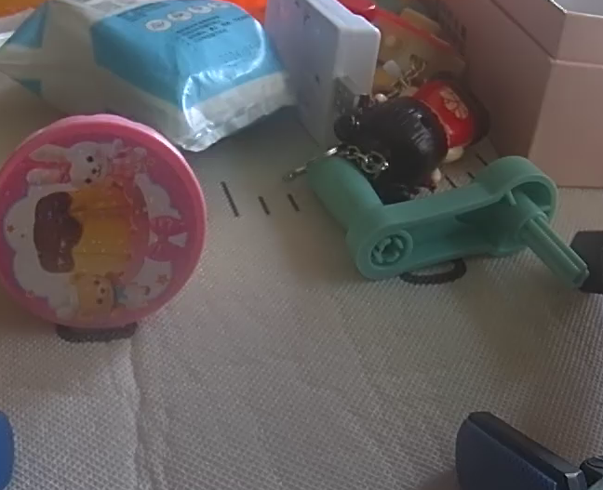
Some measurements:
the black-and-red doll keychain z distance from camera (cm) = 22.6
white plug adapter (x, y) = column 321, row 41
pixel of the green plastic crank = column 454, row 220
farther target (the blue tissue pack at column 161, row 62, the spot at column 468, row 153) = spot at column 468, row 153
